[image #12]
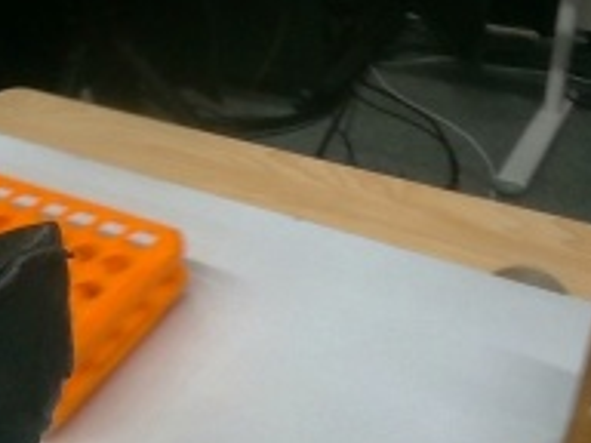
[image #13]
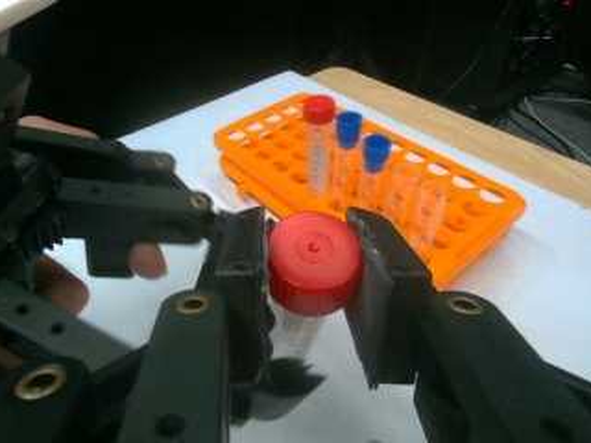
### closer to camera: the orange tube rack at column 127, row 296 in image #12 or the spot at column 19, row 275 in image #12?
spot at column 19, row 275 in image #12

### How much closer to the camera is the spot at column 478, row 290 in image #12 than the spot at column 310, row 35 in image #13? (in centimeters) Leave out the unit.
106.7

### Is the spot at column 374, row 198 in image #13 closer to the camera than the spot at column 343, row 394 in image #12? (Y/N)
Y

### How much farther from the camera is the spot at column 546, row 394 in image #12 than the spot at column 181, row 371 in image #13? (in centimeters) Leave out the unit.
27.2

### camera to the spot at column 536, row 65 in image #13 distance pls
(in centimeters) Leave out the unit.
168.2

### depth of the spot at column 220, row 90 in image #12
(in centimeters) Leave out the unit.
169.4

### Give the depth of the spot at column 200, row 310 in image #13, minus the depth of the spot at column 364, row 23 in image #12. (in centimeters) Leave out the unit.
-185.4

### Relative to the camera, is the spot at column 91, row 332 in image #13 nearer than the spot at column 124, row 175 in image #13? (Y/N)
Y

